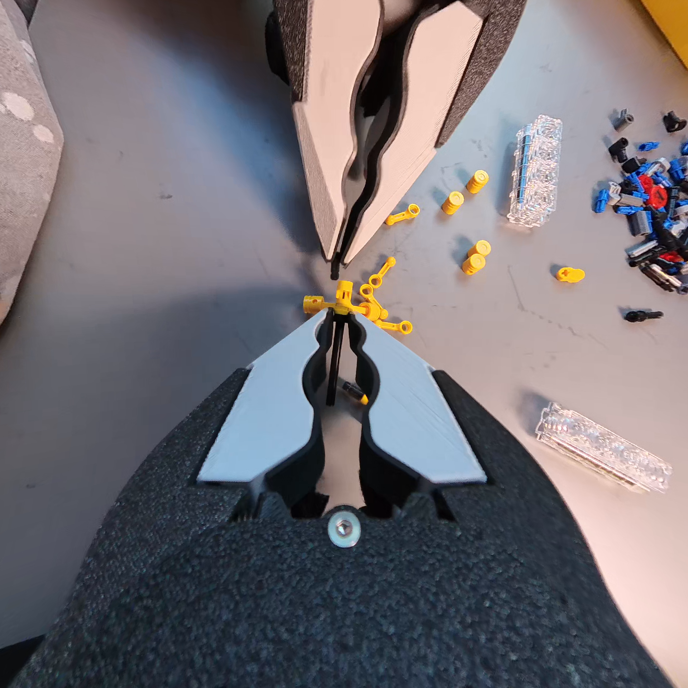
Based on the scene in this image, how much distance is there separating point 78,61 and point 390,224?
20.2 centimetres

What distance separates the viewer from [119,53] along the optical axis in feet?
0.558

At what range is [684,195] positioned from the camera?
0.702ft

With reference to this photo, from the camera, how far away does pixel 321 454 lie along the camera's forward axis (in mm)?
74

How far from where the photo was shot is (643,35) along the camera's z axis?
0.236m

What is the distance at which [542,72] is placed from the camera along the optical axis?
8.48 inches

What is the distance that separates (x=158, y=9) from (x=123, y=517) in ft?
0.914

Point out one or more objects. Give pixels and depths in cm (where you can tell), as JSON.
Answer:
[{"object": "black rod", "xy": [333, 357]}, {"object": "pin", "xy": [334, 273], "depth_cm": 15.3}]

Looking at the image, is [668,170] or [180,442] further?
[668,170]

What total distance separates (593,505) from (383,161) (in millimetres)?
219

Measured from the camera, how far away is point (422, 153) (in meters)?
0.125

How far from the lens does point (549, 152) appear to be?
0.594 ft

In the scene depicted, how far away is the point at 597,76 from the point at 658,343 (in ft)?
0.683

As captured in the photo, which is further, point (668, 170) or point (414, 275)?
point (668, 170)

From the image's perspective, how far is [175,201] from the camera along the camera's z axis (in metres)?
0.162

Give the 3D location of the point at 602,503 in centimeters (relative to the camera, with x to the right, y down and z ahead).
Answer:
(15.1, 9.4, 16.9)

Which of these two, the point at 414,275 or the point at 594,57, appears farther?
the point at 594,57

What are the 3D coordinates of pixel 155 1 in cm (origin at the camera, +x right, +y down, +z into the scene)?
(-11.7, -21.2, 17.9)
